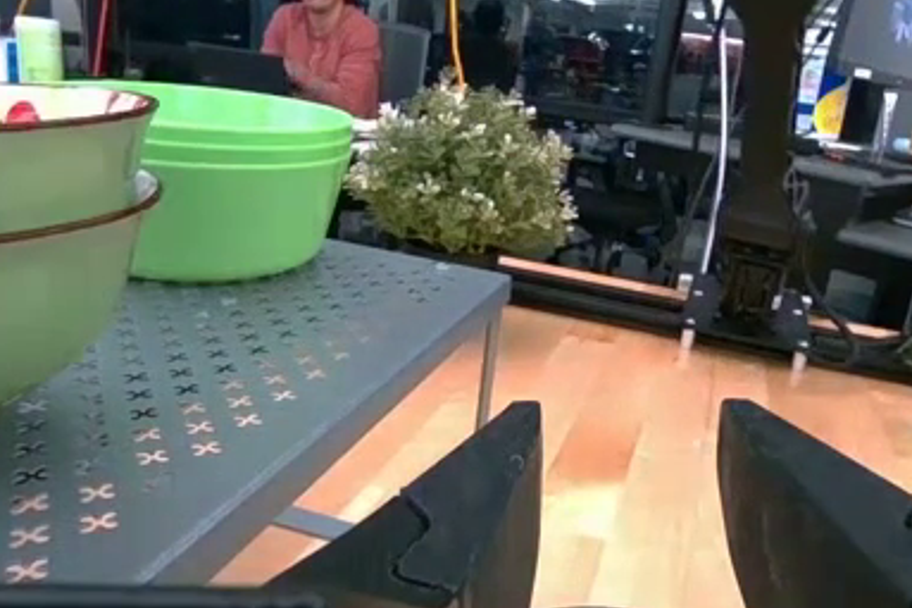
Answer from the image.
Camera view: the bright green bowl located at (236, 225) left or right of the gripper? Horizontally, the bright green bowl located at (236, 225) is offset from the gripper to the left.
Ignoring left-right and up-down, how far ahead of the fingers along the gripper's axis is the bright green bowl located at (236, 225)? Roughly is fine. The approach depth from the fingertips to the bright green bowl located at (236, 225) is about 18 cm.
